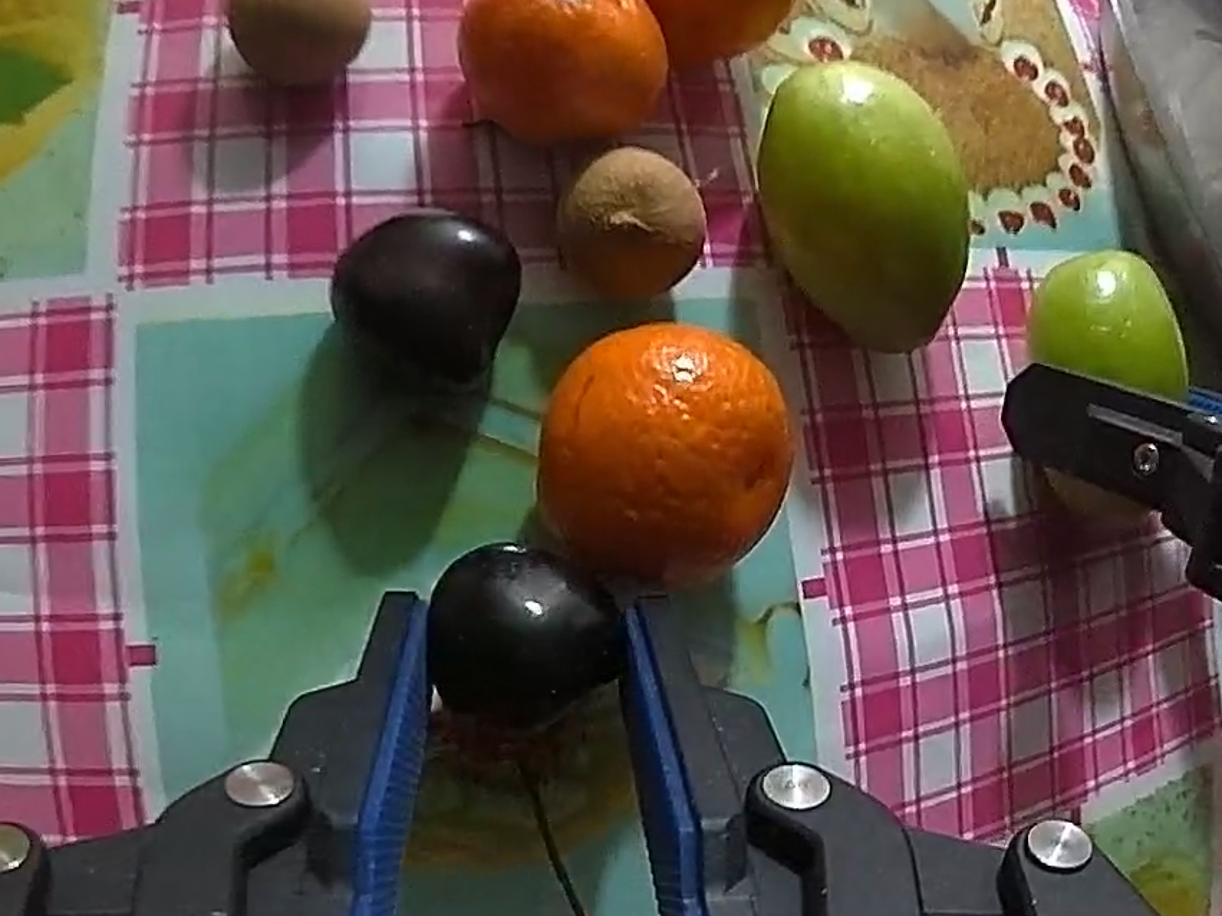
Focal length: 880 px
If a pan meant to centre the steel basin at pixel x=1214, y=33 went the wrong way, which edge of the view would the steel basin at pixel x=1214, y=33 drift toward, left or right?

Right

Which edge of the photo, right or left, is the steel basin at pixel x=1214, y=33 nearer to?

Right

